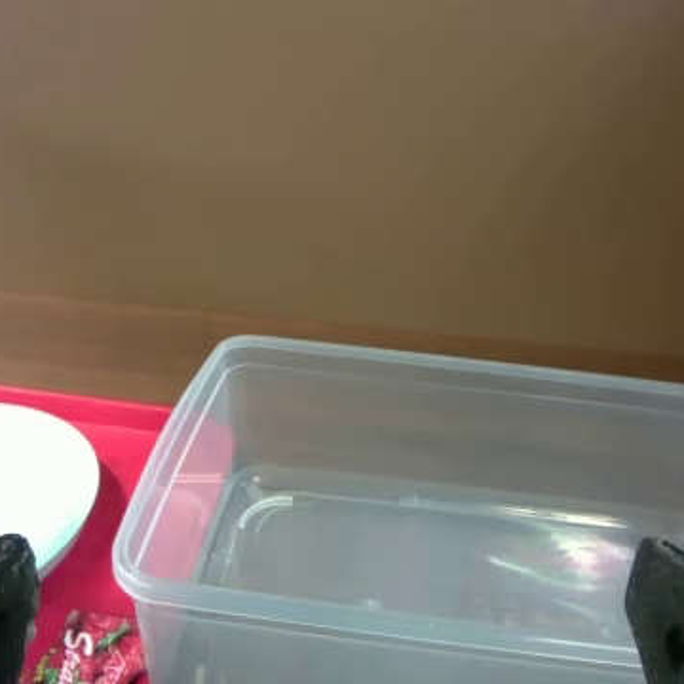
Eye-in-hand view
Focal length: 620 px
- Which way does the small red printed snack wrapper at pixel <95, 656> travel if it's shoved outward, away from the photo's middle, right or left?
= left
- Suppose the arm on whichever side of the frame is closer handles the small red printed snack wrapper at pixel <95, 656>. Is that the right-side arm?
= no
